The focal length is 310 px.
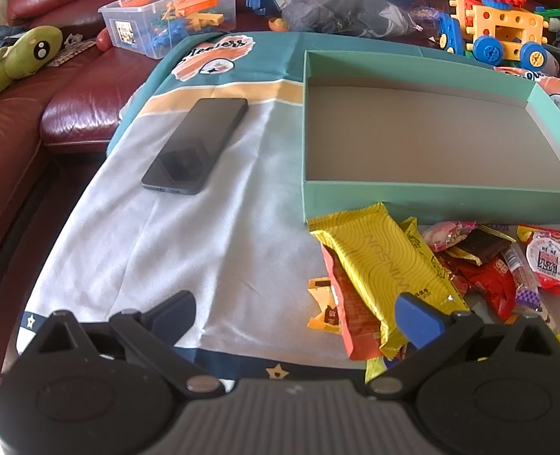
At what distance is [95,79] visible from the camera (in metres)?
0.660

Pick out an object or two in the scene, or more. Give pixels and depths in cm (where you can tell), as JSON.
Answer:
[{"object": "round-labelled candy bag", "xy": [551, 260], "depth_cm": 20.1}, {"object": "long yellow bar", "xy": [379, 260], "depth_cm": 20.6}, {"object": "black phone", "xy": [196, 146], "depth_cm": 35.3}, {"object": "empty teal box", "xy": [450, 199], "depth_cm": 24.3}, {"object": "green plush", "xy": [14, 62]}]

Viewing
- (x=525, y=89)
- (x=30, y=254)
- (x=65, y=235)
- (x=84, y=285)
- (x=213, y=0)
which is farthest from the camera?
(x=30, y=254)

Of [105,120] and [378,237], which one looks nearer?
[378,237]

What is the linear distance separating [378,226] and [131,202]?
26.3 cm

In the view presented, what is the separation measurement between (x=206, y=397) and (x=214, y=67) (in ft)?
1.724

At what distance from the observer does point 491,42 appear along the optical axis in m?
0.451

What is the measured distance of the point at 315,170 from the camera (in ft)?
1.062

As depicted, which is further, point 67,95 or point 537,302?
point 67,95

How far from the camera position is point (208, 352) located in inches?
8.92

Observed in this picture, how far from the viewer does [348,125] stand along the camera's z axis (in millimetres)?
362

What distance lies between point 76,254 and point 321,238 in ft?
0.880

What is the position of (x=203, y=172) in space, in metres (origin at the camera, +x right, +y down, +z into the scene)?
(-0.083, -0.059, 0.328)

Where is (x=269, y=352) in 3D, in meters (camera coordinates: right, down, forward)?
(-0.008, 0.096, 0.226)

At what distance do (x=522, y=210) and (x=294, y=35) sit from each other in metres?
0.491

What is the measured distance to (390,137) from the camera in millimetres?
346

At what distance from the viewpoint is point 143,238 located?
29.7cm

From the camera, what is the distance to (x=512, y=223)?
0.871 feet
